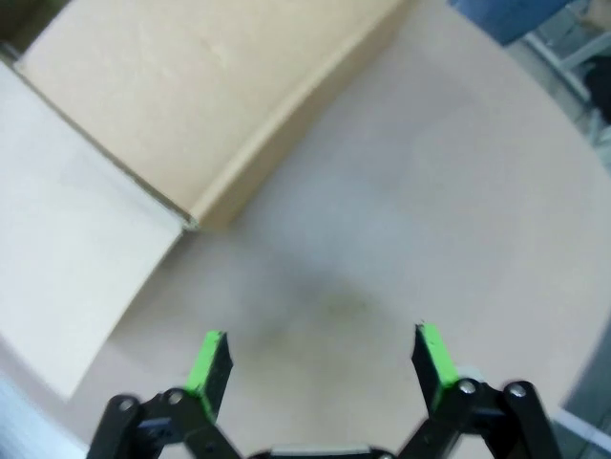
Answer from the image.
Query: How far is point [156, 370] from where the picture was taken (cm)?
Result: 25.9 cm.
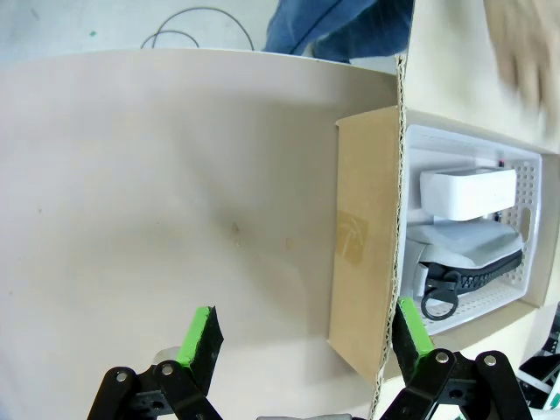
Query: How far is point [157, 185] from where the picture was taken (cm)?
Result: 27.1 cm.
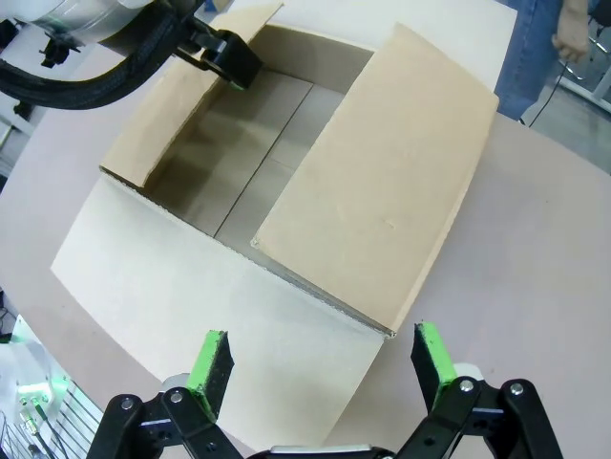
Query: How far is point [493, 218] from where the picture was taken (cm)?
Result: 35.2 cm.
